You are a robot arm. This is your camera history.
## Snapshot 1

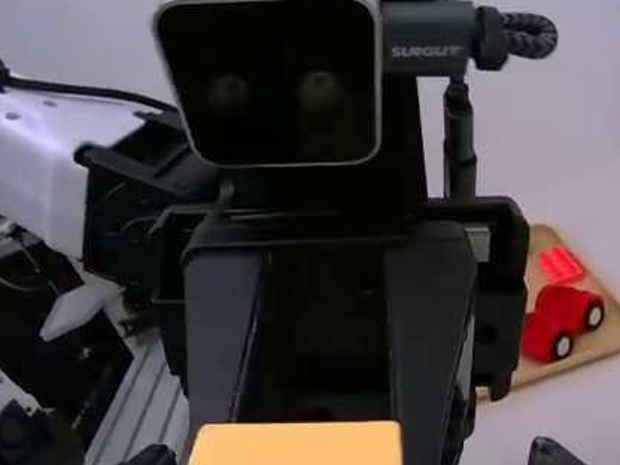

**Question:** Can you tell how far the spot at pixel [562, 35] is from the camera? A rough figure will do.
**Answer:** About 761 mm.

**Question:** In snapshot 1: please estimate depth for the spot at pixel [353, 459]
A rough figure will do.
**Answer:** About 83 mm.

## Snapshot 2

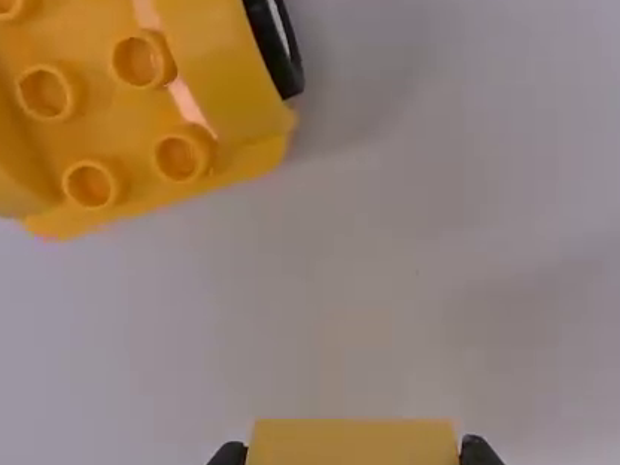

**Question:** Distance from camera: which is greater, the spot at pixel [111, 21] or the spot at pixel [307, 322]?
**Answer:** The spot at pixel [307, 322].

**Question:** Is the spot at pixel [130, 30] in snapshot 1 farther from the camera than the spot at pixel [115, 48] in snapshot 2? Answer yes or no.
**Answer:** Yes.

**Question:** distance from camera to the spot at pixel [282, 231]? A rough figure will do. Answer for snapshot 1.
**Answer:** About 144 mm.

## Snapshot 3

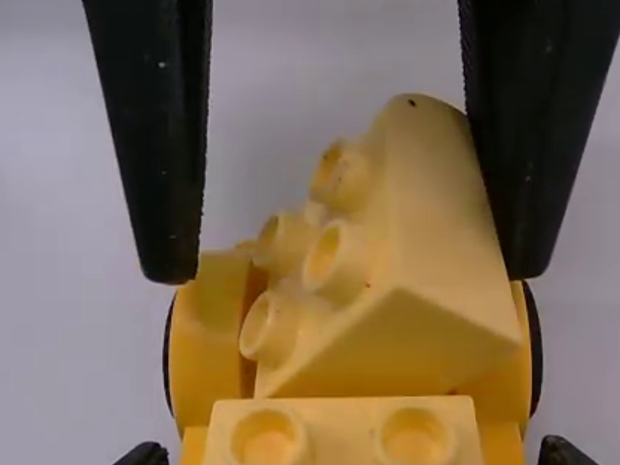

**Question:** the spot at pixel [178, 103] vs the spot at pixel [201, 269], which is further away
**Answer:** The spot at pixel [201, 269].

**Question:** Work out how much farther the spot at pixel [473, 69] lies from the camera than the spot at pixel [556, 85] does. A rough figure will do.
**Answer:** About 24 mm.

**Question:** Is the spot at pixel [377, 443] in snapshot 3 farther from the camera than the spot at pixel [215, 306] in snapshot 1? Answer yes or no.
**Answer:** No.

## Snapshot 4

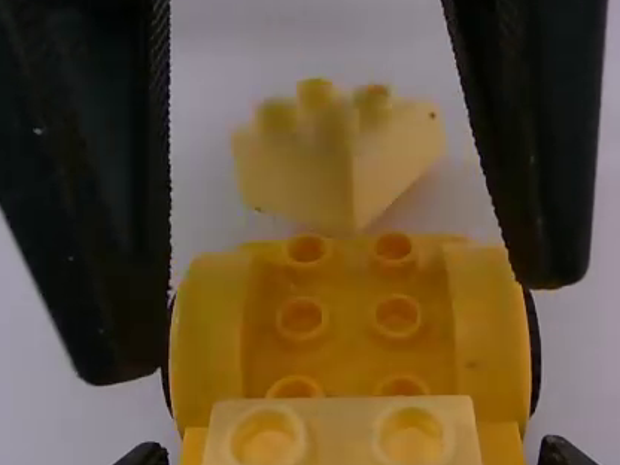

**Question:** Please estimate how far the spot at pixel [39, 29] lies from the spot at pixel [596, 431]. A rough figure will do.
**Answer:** About 106 mm.

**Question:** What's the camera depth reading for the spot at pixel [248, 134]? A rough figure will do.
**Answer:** About 155 mm.

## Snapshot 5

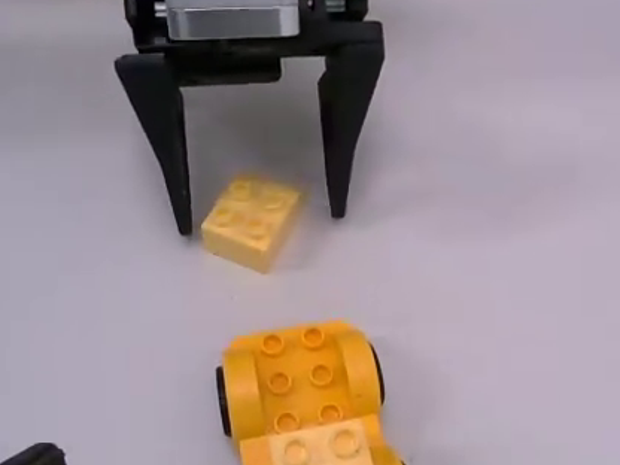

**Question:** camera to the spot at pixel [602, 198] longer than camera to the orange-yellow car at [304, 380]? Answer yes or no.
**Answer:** Yes.

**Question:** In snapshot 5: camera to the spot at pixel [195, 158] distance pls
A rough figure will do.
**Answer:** About 314 mm.

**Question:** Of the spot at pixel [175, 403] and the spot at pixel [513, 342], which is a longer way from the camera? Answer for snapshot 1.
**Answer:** The spot at pixel [175, 403].

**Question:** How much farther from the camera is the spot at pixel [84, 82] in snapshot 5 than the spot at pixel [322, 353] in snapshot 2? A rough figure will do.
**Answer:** 212 mm.

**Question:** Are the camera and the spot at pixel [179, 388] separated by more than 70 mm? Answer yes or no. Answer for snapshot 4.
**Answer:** Yes.

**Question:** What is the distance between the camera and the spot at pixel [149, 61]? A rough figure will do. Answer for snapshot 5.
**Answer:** About 240 mm.

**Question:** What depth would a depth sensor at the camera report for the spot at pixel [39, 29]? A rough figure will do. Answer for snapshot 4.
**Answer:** About 54 mm.

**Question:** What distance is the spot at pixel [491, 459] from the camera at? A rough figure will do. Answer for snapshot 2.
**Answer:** About 80 mm.

